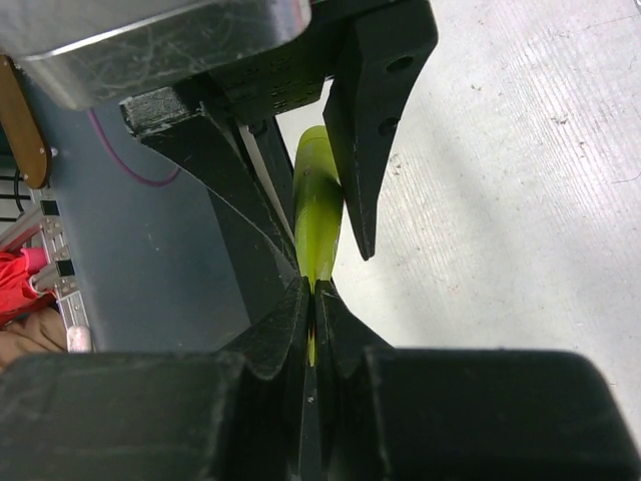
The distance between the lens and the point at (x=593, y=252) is 0.33 m.
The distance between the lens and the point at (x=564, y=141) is 0.34 m.
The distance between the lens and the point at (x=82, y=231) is 0.72 m.
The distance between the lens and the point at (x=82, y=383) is 0.03 m.
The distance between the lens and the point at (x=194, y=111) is 0.10 m.
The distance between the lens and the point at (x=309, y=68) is 0.13 m.
